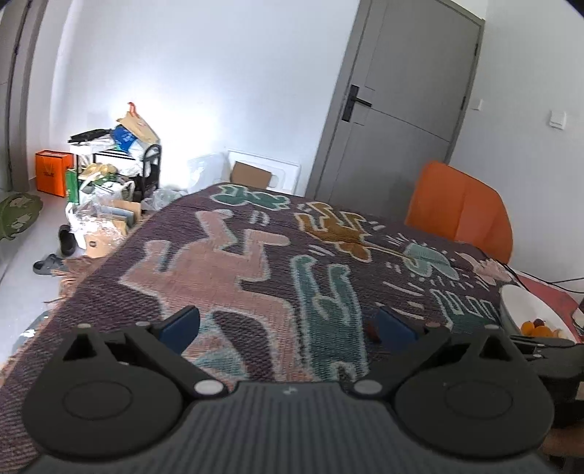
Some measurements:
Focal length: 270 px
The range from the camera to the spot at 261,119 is 1.5 metres.
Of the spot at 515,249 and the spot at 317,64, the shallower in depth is the spot at 515,249.
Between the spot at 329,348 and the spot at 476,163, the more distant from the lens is the spot at 476,163.
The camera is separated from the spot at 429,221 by 0.7 metres.
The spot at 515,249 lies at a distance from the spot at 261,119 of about 1.5 metres.
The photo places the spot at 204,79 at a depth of 1.4 metres.
